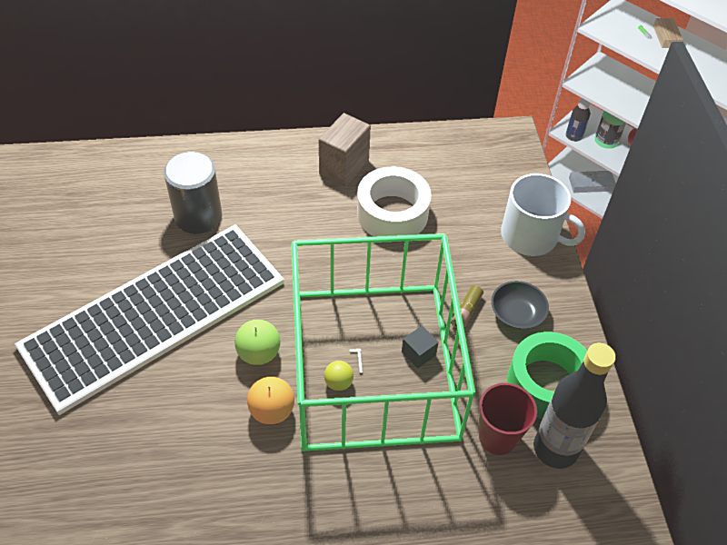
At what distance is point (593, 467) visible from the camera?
42.73 inches

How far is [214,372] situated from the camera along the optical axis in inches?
45.39

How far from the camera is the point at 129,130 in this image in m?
1.708

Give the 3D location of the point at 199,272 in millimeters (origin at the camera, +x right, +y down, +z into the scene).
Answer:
(-240, 1, 1233)

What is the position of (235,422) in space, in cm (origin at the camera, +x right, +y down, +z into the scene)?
(-16.8, 19.8, 110.9)

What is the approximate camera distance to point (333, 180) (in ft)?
4.496

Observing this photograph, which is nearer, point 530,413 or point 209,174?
point 530,413

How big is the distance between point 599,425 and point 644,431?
1.807ft

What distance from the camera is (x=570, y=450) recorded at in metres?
1.039

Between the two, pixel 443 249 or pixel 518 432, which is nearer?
pixel 518 432

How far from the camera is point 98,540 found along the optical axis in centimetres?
101.0

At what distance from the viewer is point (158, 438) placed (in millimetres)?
1092

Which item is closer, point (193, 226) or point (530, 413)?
point (530, 413)

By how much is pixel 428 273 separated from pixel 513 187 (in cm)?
18.1

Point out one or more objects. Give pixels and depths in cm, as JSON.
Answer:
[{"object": "can", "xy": [194, 193], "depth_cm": 122.0}, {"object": "mug", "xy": [538, 203], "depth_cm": 131.9}, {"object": "block", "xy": [343, 149], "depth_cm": 130.3}, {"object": "cube", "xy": [420, 346], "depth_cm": 114.7}]

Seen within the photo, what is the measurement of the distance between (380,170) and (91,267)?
0.463 m

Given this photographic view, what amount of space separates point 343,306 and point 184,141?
42.9 cm

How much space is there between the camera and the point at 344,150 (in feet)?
4.273
